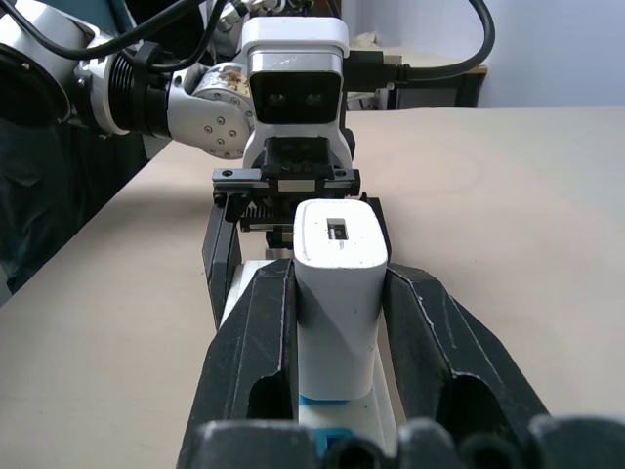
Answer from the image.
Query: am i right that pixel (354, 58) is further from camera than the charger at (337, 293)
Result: yes
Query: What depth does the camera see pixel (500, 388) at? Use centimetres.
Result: 5.9 cm
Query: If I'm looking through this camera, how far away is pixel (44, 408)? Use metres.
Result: 0.163 m
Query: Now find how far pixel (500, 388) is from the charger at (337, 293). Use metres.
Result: 0.039 m
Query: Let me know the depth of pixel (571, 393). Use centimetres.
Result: 16.5 cm
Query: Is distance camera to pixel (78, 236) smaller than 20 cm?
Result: no
